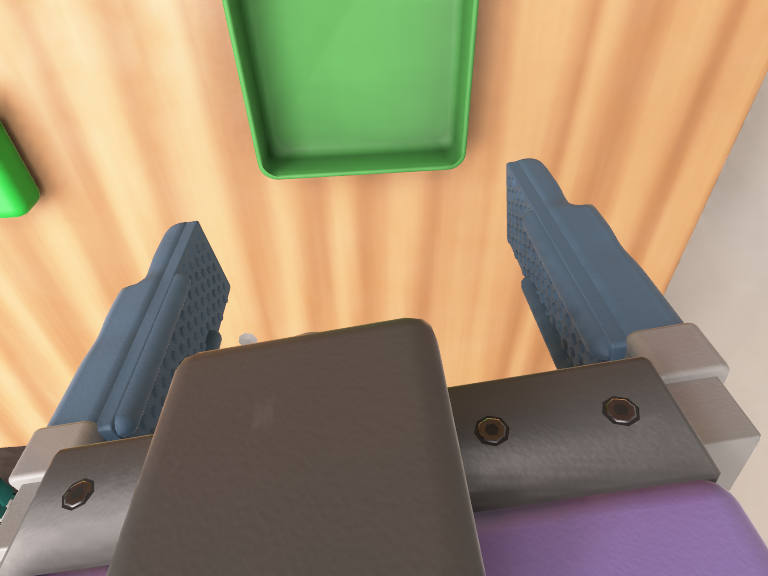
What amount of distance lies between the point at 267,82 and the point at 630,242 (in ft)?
0.920

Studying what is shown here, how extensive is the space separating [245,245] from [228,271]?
2.8cm

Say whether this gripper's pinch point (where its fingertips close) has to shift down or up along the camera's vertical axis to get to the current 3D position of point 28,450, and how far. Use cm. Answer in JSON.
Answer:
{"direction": "down", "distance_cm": 4.9}

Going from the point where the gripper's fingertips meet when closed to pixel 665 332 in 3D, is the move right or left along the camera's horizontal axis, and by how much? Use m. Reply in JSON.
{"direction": "right", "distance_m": 0.058}

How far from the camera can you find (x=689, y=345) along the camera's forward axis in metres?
0.083

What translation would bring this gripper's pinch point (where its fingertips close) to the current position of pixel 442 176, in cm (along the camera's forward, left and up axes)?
(16.4, -4.7, 5.4)

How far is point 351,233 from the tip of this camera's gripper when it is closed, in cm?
19.1

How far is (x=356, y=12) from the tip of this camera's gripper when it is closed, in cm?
15.7

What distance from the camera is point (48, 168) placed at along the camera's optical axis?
301 millimetres

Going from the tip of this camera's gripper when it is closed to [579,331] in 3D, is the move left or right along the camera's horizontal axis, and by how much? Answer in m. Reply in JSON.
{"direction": "right", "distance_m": 0.047}

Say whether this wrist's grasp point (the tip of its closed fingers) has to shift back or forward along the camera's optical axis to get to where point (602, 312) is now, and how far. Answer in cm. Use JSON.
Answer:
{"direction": "back", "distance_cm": 6.3}

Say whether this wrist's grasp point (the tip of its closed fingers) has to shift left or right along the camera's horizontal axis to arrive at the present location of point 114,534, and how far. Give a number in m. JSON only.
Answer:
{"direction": "left", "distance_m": 0.028}

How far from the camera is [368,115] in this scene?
11.35 inches

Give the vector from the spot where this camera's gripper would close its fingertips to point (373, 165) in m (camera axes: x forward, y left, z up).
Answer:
(0.132, -0.002, 0.054)

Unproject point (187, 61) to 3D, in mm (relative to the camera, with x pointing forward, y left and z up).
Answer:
(266, 107, 124)

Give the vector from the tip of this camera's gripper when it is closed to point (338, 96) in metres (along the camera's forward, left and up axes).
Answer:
(0.123, 0.018, 0.091)

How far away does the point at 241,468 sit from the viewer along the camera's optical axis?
0.045 meters

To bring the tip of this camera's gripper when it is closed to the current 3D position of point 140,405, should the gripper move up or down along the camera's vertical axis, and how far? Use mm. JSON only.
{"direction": "down", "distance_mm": 43}

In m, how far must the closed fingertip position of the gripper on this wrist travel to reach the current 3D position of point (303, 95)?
0.156

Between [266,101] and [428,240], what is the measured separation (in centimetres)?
14.4
